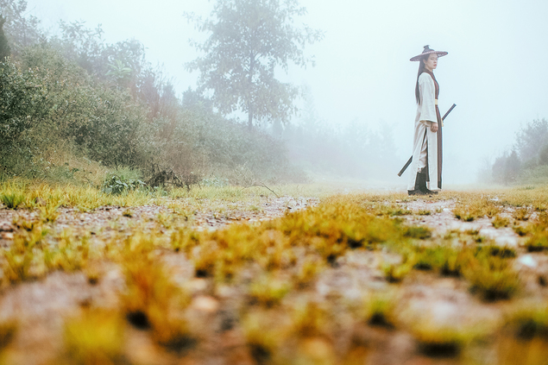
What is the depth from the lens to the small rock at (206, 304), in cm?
139.6
